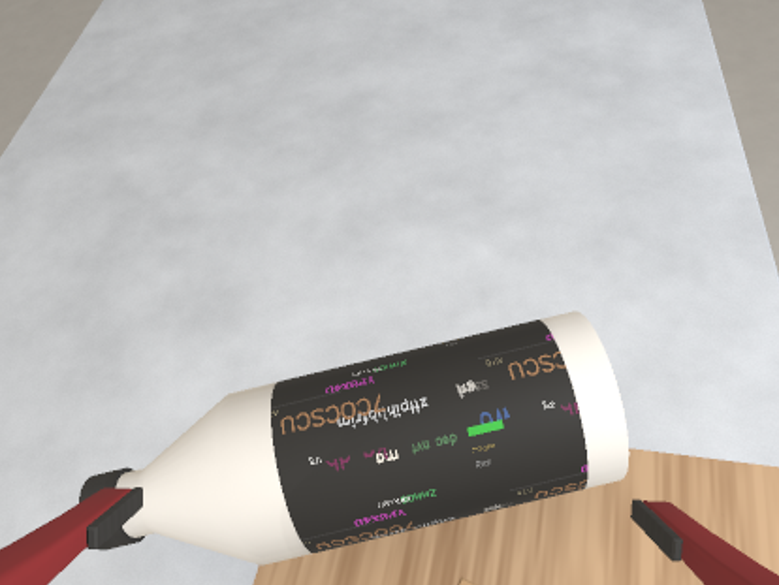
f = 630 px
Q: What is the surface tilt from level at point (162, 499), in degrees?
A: About 39 deg
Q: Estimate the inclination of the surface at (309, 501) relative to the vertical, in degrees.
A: About 41 deg
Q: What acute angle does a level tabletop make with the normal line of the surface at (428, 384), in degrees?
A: About 86 deg
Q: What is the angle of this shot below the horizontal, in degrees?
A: About 50 deg
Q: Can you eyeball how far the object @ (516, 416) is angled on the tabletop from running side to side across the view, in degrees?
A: About 10 deg
